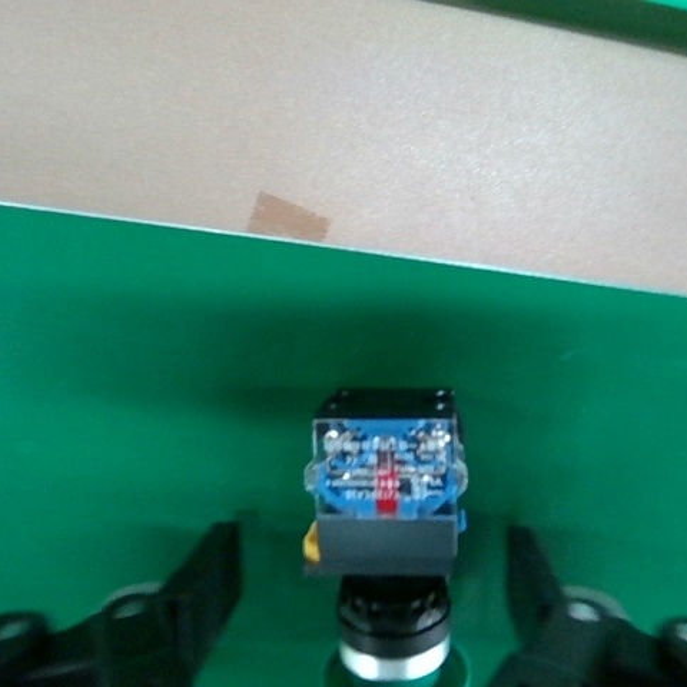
If every pixel's x is replaced by the image width minus x, which side of the belt seen at (126,371) does the button seen at (381,480) land on, right or left?

left

With pixel x growing to the right, is the x of the belt seen at (126,371) minus the x of the button seen at (381,480) positive or negative?

negative

